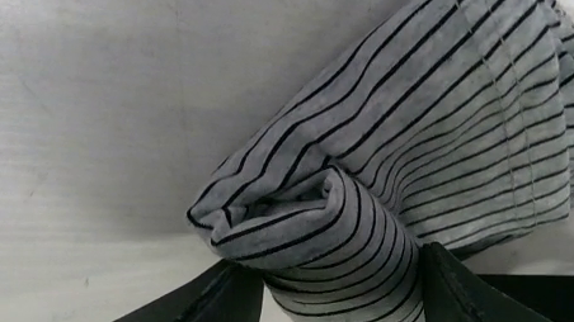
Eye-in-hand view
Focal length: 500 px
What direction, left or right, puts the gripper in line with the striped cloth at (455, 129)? right
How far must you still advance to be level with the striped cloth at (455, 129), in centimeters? 2.3 cm
